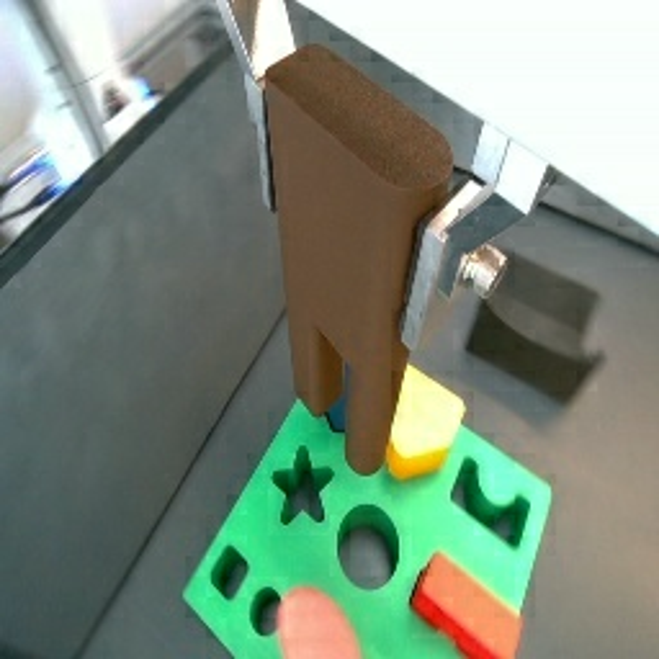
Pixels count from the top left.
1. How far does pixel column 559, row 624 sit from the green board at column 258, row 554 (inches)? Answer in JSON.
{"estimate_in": 10.5}
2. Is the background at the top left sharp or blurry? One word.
Blurry
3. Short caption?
Gripper above a green shape puzzle
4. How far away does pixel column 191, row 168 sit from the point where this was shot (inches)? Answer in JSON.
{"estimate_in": 17.2}
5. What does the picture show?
A brown two-pronged piece held by metal jaws is above a green board with shaped holes and yellow and red blocks on it, with grey surfaces around.
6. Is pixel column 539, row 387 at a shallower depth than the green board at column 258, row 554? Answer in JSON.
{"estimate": false}
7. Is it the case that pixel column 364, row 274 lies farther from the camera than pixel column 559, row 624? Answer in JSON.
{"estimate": false}
